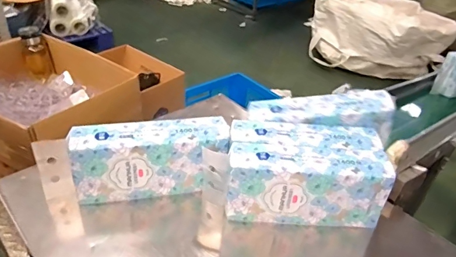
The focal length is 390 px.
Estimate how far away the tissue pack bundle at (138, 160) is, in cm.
90.2
